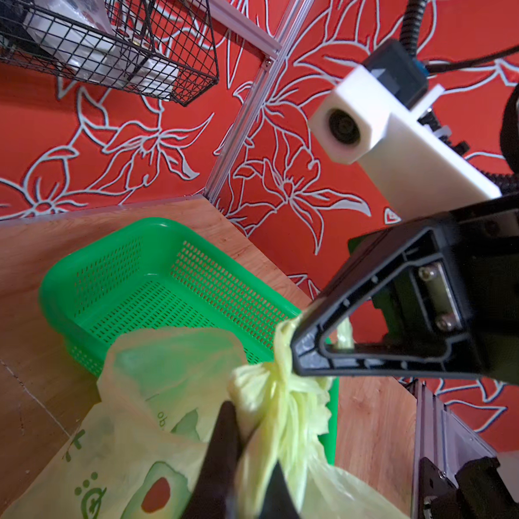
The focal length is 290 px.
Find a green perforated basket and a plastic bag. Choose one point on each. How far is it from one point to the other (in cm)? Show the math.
Green perforated basket: at (152, 276), depth ≈ 50.6 cm
Plastic bag: at (279, 401), depth ≈ 8.7 cm
Gap across the image ≈ 17.2 cm
Depth gap = 50.6 − 8.7 = 41.9 cm
Straight-line distance = √(gap across the image² + depth gap²) = √(17.2² + 41.9²) = 45.3 cm
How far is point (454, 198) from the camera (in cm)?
14.8
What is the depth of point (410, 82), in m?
0.147
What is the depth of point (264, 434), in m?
0.080
